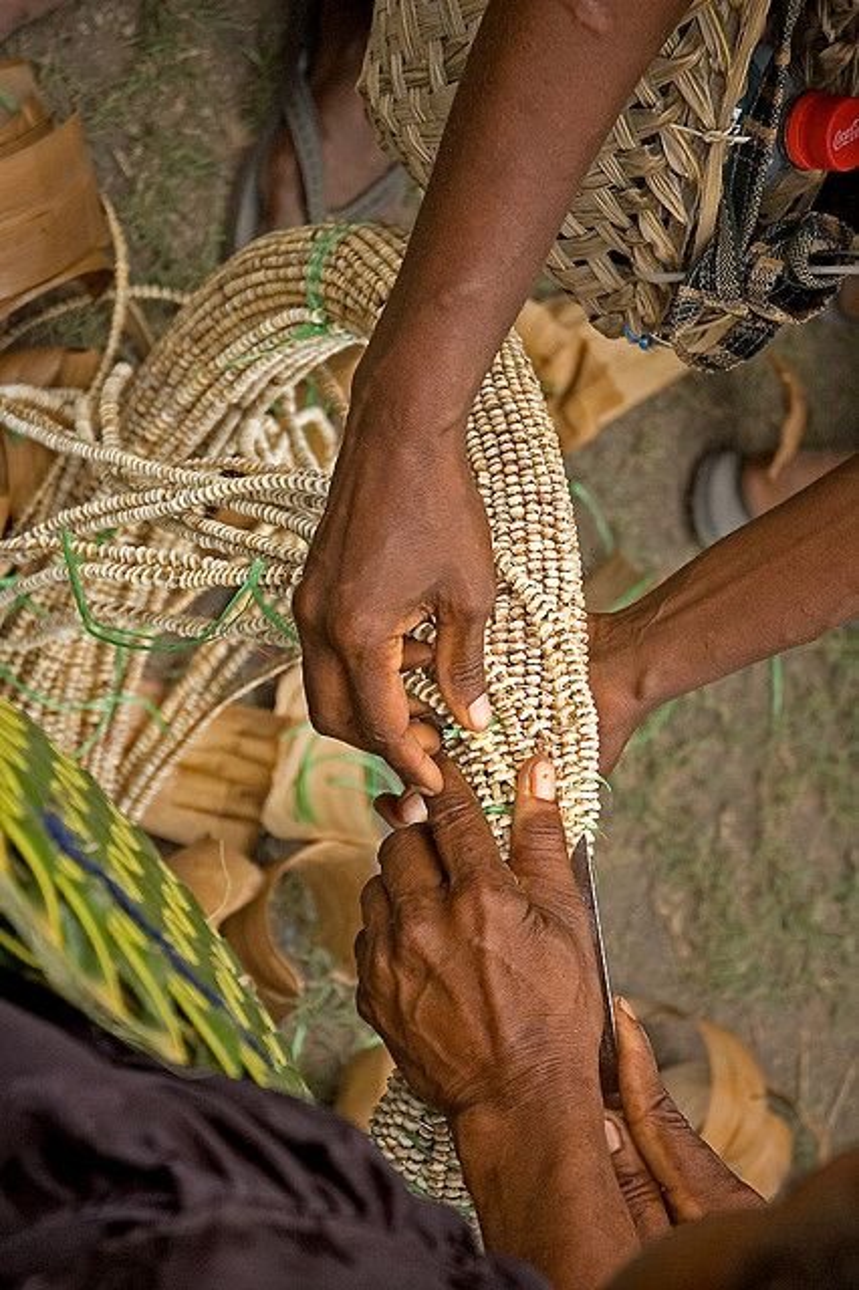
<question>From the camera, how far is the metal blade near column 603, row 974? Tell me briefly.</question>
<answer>978 mm from the camera.</answer>
